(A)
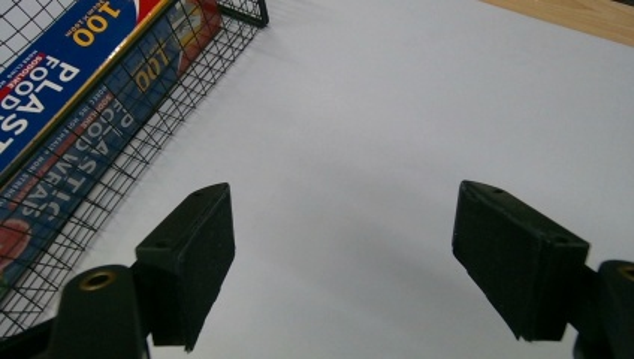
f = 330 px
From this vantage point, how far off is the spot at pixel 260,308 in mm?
Around 190 millimetres.

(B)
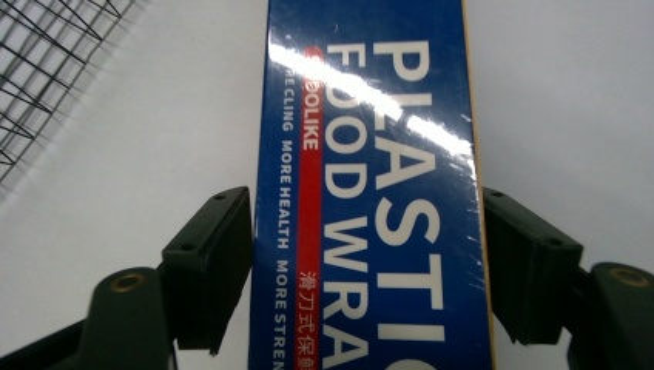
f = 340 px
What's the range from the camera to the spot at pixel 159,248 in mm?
134 millimetres.

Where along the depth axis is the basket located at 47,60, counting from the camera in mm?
155 millimetres, roughly.

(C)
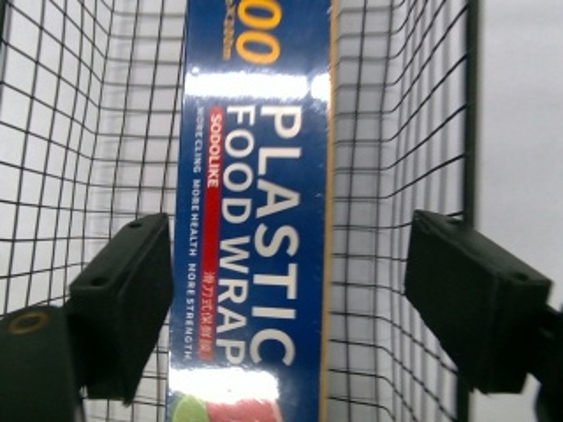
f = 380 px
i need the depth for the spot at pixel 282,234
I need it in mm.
Its depth is about 123 millimetres.

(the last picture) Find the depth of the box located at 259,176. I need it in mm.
Estimated at 125 millimetres.

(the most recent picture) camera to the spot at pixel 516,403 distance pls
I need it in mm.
It's about 168 millimetres away.

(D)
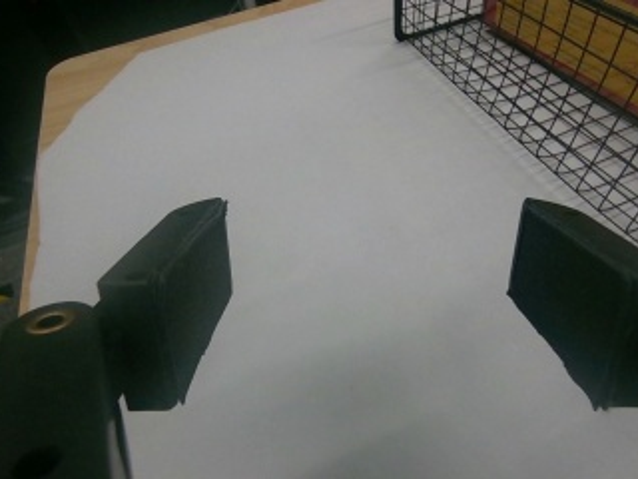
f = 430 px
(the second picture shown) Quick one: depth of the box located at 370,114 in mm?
Close to 72 millimetres.

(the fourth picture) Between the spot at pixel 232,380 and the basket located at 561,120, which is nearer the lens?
Pretty sure it's the spot at pixel 232,380.

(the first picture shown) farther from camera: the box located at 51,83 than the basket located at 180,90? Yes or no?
No.

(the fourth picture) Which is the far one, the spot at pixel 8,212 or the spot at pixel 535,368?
The spot at pixel 8,212, I'd say.

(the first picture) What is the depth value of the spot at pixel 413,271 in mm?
The depth is 195 millimetres.

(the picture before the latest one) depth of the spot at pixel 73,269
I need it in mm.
It's 188 millimetres away.

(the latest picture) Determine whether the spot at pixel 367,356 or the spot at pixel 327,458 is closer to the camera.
Looks like the spot at pixel 327,458.

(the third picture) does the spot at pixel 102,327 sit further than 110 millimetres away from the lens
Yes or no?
No.

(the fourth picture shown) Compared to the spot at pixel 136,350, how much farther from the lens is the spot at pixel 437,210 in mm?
Estimated 122 millimetres.

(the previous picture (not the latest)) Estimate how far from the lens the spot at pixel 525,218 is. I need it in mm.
Looks like 173 millimetres.

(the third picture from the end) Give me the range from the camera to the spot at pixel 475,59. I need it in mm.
139 millimetres or so.

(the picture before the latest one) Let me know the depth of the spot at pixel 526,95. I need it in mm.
176 millimetres.

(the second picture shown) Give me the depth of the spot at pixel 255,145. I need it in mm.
Maybe 140 millimetres.

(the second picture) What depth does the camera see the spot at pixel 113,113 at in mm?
149 millimetres, roughly.

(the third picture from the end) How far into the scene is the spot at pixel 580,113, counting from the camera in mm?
Depth: 131 millimetres.

